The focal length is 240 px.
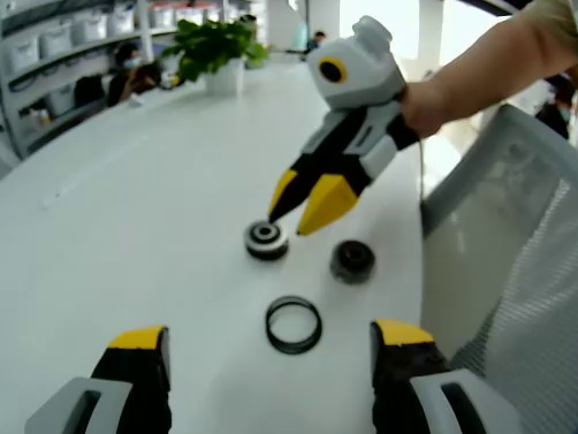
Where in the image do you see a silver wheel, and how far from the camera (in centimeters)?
(266, 240), 22.7 centimeters

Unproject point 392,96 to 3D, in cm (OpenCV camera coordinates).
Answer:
(8.9, -10.1, 17.6)

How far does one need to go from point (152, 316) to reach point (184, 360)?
0.053 m

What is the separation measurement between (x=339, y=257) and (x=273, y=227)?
0.230 ft

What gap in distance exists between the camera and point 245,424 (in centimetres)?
12.2

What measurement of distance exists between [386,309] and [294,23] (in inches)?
211.17

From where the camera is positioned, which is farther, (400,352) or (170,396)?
(170,396)

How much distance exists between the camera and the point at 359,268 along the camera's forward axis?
204mm

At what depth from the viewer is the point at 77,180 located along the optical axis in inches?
13.98

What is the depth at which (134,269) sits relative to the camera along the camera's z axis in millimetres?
215

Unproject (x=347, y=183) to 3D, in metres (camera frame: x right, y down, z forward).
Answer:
(0.041, -0.023, 0.169)

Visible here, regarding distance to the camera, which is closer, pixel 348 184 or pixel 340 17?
pixel 348 184

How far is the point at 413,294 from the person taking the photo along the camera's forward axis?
20.4cm

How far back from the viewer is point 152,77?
148.5 cm

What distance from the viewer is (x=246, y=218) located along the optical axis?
0.280 meters

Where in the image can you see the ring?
(293, 324)

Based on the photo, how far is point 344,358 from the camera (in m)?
0.163

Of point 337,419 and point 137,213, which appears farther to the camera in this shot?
point 137,213

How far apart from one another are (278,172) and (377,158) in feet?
0.679

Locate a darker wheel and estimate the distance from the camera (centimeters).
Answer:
(352,260), 21.0 centimeters

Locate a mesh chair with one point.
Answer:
(546, 278)
